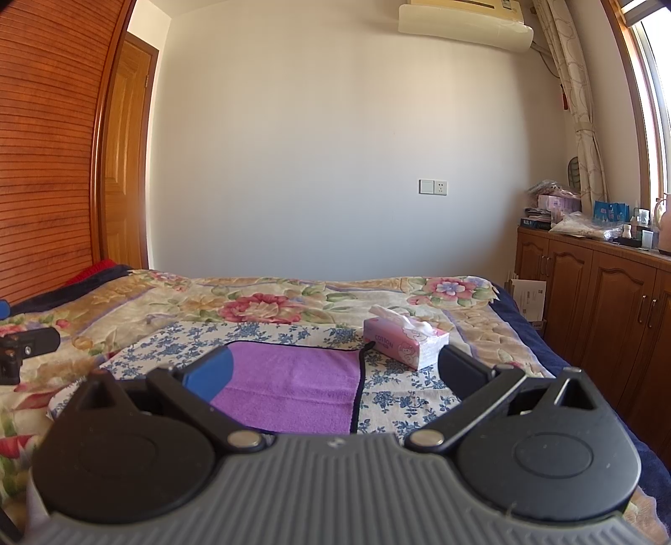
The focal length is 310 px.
(1) What is the depth value of pixel (426, 100)?
A: 6.792 meters B: 4.225 meters C: 1.635 meters D: 2.628 meters
Solution: C: 1.635 meters
(2) What is the depth value of pixel (557, 58)?
A: 1.181 meters B: 1.735 meters C: 2.550 meters D: 0.804 meters
Solution: A: 1.181 meters
(3) What is the depth value of pixel (574, 286)?
A: 1.133 meters B: 4.761 meters C: 2.322 meters
Solution: A: 1.133 meters
(4) What is the depth value of pixel (457, 239)?
A: 4.894 meters B: 1.095 meters C: 2.971 meters D: 1.804 meters
Solution: D: 1.804 meters
(5) What is the depth value of pixel (244, 16)?
A: 2.700 meters B: 1.559 meters
Solution: B: 1.559 meters
(6) What is the depth value of pixel (372, 338)?
A: 0.239 meters B: 0.386 meters C: 1.002 meters D: 0.622 meters
Solution: D: 0.622 meters
